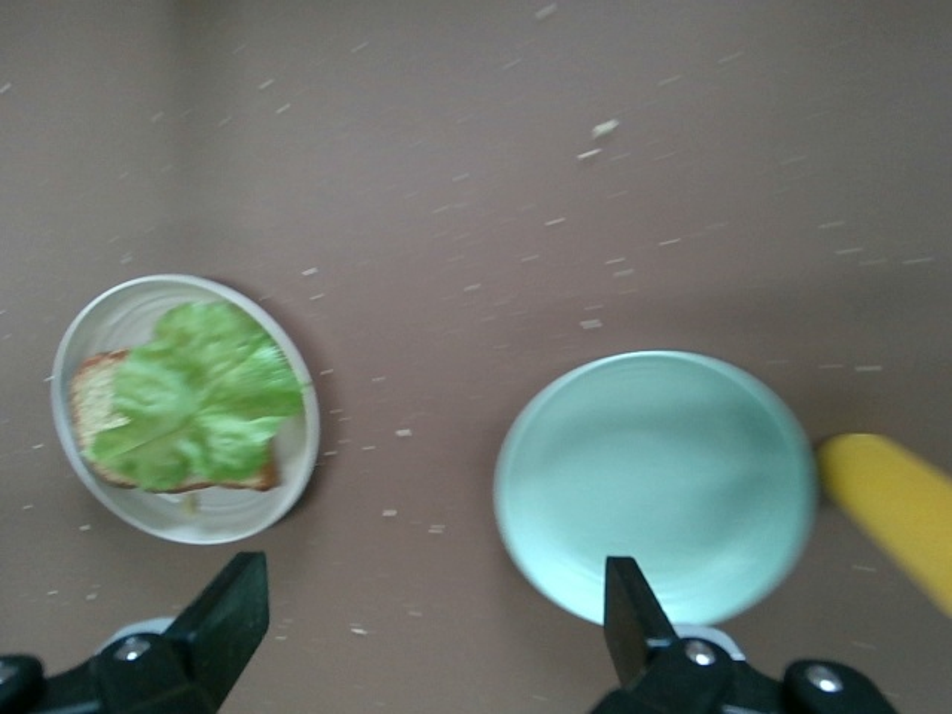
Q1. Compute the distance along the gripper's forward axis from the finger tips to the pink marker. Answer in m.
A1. I don't see the pink marker anywhere in the frame.

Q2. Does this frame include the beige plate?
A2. Yes.

